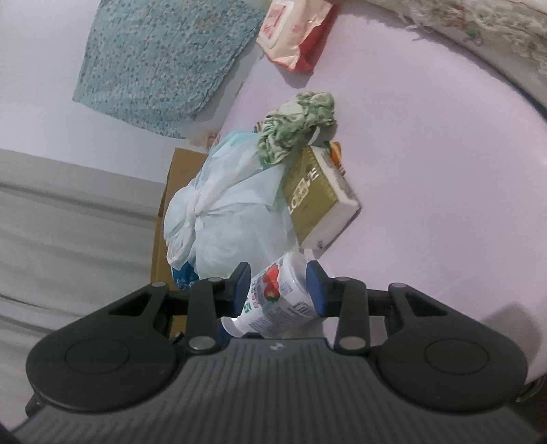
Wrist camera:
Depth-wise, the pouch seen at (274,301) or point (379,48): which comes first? The pouch seen at (274,301), it seems.
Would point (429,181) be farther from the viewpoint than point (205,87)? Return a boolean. False
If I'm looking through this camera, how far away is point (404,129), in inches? I'd estimate 5.7 inches.
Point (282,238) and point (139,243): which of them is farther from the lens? Point (139,243) sits farther back.
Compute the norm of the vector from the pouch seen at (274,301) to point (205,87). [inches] I get 75.4 inches.
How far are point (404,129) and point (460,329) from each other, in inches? Straight line: 5.0 inches.
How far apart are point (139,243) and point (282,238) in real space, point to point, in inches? About 70.3 inches, straight-line.
